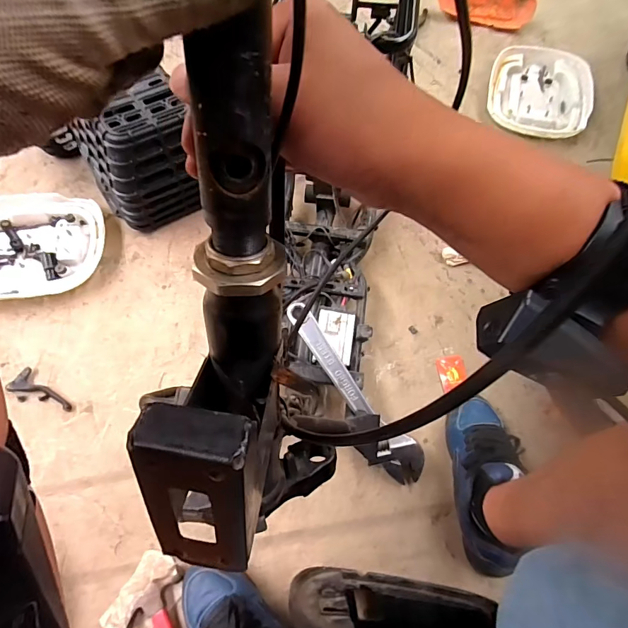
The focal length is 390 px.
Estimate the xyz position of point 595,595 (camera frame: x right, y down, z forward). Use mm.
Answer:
(193, 193, 270)

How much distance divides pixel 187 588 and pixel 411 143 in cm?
69.5

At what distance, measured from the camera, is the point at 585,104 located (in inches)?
44.51

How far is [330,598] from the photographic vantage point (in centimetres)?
54.8

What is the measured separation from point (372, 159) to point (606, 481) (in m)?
0.300

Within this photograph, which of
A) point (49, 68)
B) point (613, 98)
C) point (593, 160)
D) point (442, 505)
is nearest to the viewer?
point (49, 68)

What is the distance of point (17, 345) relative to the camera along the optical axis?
2.751 feet

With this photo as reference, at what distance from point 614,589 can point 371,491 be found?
1.541 feet

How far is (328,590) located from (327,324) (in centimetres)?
42.0

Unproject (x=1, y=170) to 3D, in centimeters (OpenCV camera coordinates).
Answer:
(-84.6, -38.7, 106.5)

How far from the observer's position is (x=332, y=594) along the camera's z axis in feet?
1.834

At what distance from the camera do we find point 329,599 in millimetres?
546

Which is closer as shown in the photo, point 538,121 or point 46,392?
point 46,392

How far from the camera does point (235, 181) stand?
154mm

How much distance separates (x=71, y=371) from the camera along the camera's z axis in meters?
0.802

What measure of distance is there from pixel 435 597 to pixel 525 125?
1191 millimetres

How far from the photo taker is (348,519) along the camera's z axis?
2.240 ft

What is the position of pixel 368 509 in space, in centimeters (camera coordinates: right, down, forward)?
(9.4, 33.9, 68.3)

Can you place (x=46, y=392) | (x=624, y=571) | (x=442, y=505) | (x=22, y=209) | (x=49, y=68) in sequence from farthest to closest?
(x=22, y=209)
(x=46, y=392)
(x=442, y=505)
(x=624, y=571)
(x=49, y=68)

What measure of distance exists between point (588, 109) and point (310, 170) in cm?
133.1

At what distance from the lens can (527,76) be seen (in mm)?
1256

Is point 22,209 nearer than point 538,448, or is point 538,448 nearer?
point 538,448

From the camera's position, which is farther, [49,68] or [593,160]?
[593,160]
